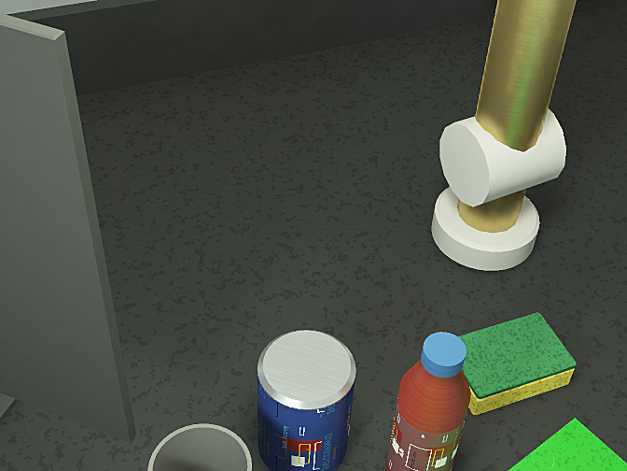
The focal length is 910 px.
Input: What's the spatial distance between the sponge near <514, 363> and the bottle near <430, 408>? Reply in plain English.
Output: Going straight from the sponge near <514, 363> to the bottle near <430, 408> covers 17.4 cm.
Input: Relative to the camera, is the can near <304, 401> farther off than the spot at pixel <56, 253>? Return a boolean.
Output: true
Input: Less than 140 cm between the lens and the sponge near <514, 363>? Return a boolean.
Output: true
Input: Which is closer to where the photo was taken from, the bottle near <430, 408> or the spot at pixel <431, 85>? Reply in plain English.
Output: In the depth comparison of the bottle near <430, 408> and the spot at pixel <431, 85>, the closer one is the bottle near <430, 408>.
